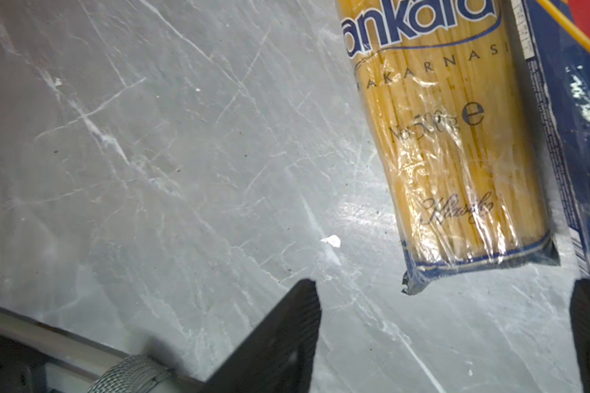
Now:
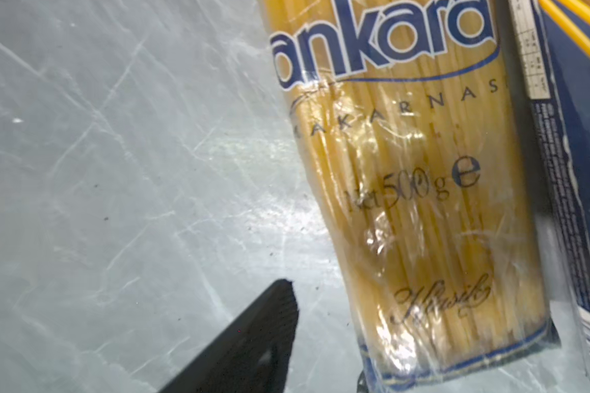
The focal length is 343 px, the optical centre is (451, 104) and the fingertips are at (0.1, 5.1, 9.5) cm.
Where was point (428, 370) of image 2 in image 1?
[447, 261]
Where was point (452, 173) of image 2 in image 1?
[462, 115]
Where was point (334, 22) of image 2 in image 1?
[380, 8]
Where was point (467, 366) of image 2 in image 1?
[476, 262]
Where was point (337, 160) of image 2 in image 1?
[384, 105]
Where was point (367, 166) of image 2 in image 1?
[403, 109]
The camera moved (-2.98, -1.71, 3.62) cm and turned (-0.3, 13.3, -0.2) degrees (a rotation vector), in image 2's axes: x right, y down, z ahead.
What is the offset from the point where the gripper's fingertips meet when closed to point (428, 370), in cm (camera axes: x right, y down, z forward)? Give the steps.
Same point in image 1: (447, 261)
Lens distortion: small
Corrected for the turn = (447, 261) rotated by (0.3, -13.3, 0.2) degrees = (365, 263)
Disparity in y = 263 - 370 = -107 px
Pixels from centre = 263 - 104 = 159 px
Depth = (focal length · move down - pixels from centre · move ahead) / disparity = (343 · (-1.71) - 159 · 3.62) / (-107) = (-586.53 - 575.58) / (-107) = -1162.11 / (-107) = 10.9 cm
Right of the camera ≈ -0.7 cm
Down from the camera ≈ 7.9 cm
Offset = (right, down, depth) - fingertips = (-0.7, 7.9, 10.9) - (0.1, 5.1, 9.5) = (-0.8, 2.8, 1.4) cm
Between the fingers? no
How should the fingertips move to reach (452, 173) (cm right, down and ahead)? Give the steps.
Same point in image 1: (462, 115)
Lens distortion: small
Corrected for the turn = (462, 115) rotated by (0.3, -13.3, 0.2) degrees = (381, 113)
Disparity in x = 381 - 452 = -71 px
Pixels from centre = 381 - 451 = -70 px
Depth = (focal length · move right - pixels from centre · move ahead) / disparity = (343 · (-2.98) - (-70) · 3.62) / (-71) = (-1022.14 - (-253.4)) / (-71) = -768.74 / (-71) = 10.8 cm
Right of the camera ≈ 0.0 cm
Down from the camera ≈ 2.0 cm
Offset = (right, down, depth) - fingertips = (0.0, 2.0, 10.8) - (0.1, 5.1, 9.5) = (-0.1, -3.1, 1.3) cm
Between the fingers? no
